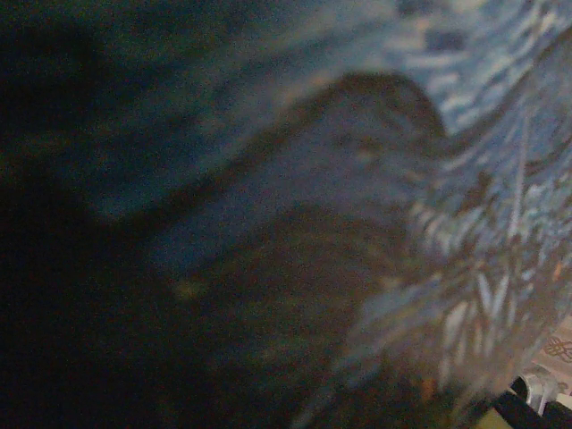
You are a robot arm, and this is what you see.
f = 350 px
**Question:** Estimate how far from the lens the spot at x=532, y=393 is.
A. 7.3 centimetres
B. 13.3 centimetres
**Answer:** B.

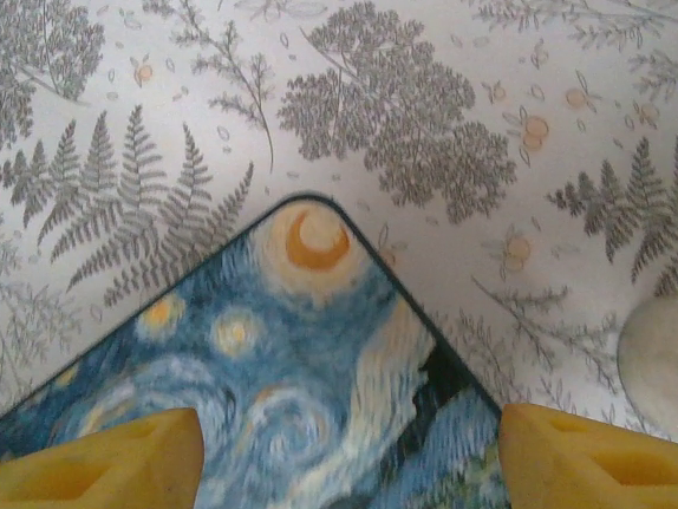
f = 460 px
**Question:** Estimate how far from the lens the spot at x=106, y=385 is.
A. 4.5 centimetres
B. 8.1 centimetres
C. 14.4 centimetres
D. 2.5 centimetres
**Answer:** C.

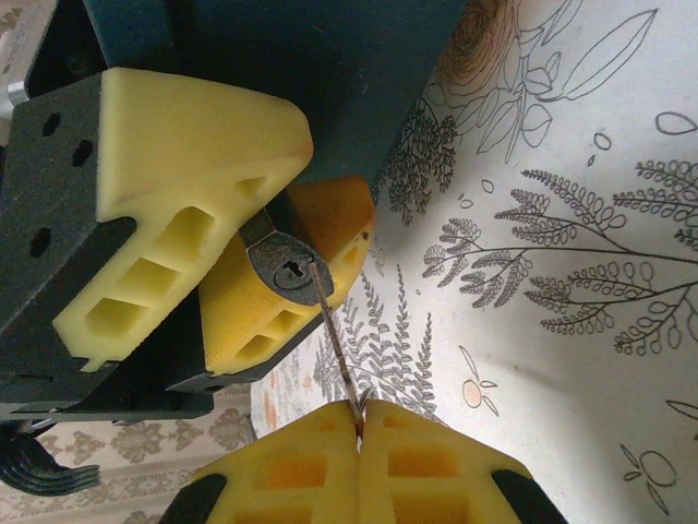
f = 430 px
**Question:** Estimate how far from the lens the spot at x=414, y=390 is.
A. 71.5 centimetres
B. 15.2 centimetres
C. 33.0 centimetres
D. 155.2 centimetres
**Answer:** B.

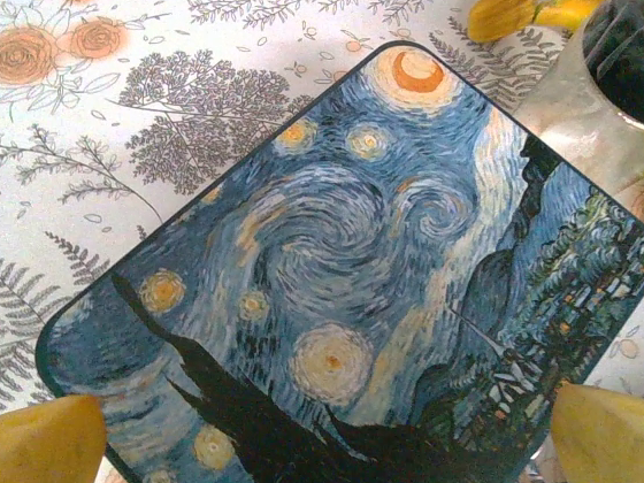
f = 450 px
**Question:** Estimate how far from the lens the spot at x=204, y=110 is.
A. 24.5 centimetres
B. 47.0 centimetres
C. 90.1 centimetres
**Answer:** A.

